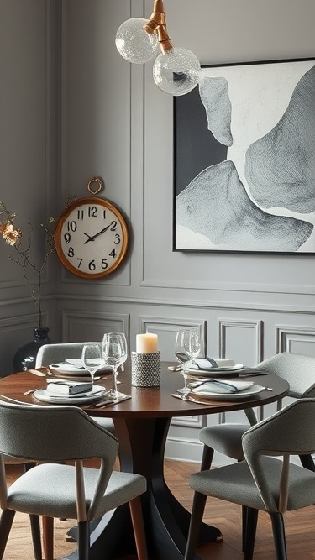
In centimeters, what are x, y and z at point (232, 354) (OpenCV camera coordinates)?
(43, 43, 513)

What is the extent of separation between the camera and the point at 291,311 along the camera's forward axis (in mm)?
4930

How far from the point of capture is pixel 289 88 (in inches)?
191

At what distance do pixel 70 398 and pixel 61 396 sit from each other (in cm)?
4

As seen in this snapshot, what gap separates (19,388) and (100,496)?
651mm

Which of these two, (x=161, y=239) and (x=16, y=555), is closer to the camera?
(x=16, y=555)

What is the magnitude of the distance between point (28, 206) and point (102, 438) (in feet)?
8.56

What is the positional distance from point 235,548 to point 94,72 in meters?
3.00

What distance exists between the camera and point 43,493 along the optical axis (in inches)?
125

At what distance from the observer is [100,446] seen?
3.06 m

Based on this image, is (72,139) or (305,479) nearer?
(305,479)

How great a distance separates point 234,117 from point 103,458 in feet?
8.33

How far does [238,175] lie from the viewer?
16.4ft

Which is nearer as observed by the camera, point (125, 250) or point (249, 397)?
point (249, 397)

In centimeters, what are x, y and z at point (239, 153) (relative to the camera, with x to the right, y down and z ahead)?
(47, -72, 499)

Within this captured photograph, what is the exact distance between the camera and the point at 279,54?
4.89 m

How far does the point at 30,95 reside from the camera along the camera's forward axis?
17.6ft

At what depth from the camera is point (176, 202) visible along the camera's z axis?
5.20 m

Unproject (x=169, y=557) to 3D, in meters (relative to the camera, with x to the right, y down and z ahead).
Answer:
(0.05, 1.14, 3.68)

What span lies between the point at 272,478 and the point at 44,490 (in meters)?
0.86

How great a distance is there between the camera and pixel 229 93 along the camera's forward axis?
500cm
